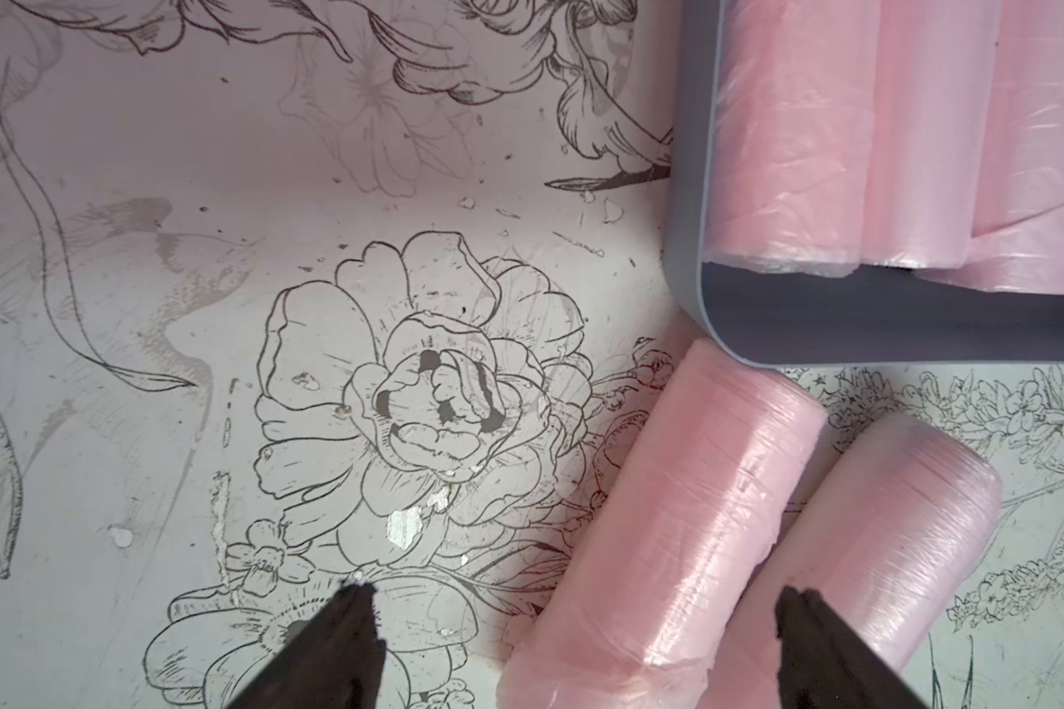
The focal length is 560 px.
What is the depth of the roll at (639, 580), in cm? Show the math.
Actual span ≈ 4.9 cm
Edges: (580, 546), (724, 629)
Span in the image = √((724 − 580)² + (629 − 546)²) = 166 px
Depth = focal length × actual span / span in the image = 560 × 4.9 / 166 = 16.5 cm
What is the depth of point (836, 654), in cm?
7.5
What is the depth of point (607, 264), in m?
0.190
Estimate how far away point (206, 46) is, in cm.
15.3
